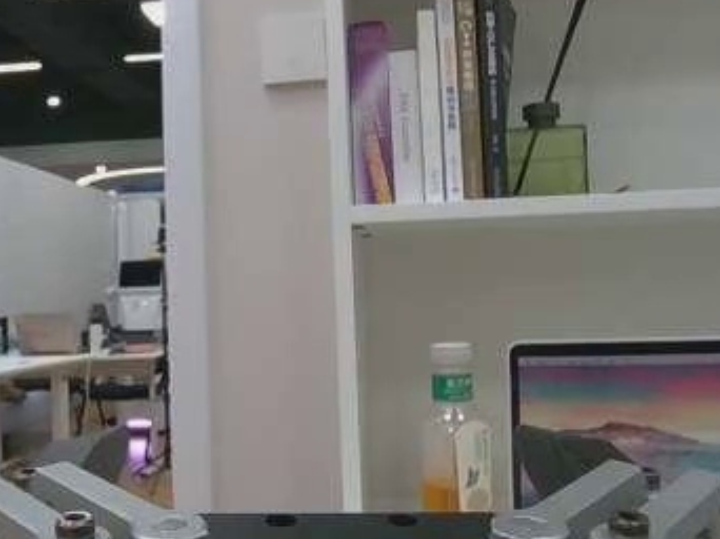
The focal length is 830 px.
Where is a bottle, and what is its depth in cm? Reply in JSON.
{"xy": [457, 441], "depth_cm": 81.8}
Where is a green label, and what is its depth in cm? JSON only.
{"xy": [449, 386], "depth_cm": 82.0}
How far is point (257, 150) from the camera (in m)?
1.104
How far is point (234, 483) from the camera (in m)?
1.092
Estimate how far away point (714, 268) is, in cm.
99.6
